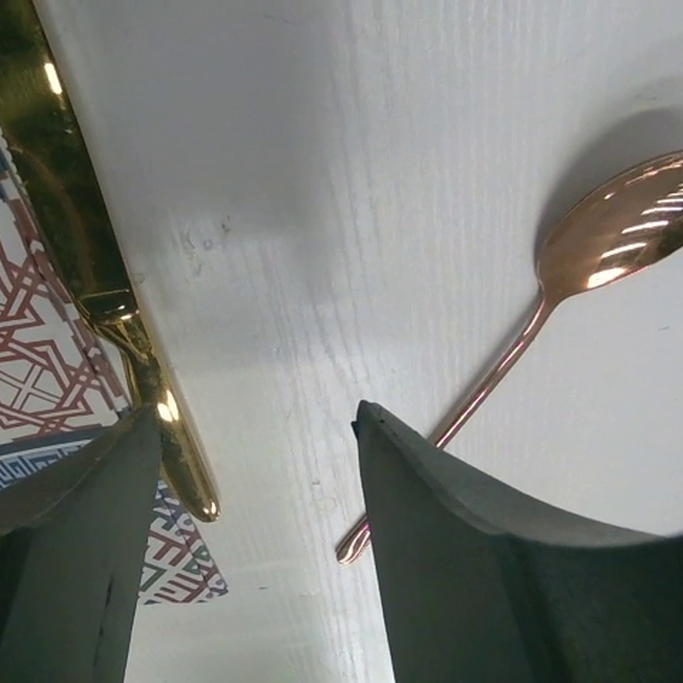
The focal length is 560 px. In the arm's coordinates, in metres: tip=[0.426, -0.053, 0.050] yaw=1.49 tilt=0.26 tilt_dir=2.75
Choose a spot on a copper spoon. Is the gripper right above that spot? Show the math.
Copper spoon: pixel (655, 207)
Spot straight below the gripper: (250, 338)
Offset right in the picture ≈ 0.105 m
Offset up in the picture ≈ 0.048 m
Picture right, in the arm's axes = (cos(yaw), sin(yaw)) = (cos(1.49), sin(1.49)) = (0.081, 0.997)
Picture up, in the arm's axes = (-sin(yaw), cos(yaw)) = (-0.997, 0.081)
Move = offset right × picture right + offset up × picture up = 0.105 × (0.081, 0.997) + 0.048 × (-0.997, 0.081) = (-0.039, 0.109) m
Target = tip + move = (0.426, -0.053) + (-0.039, 0.109) = (0.387, 0.056) m
Length of the move = √((-0.039)² + 0.109²) = 0.116 m
Lined up (within 0.02 m)? 0.116 ≥ 0.02, so no
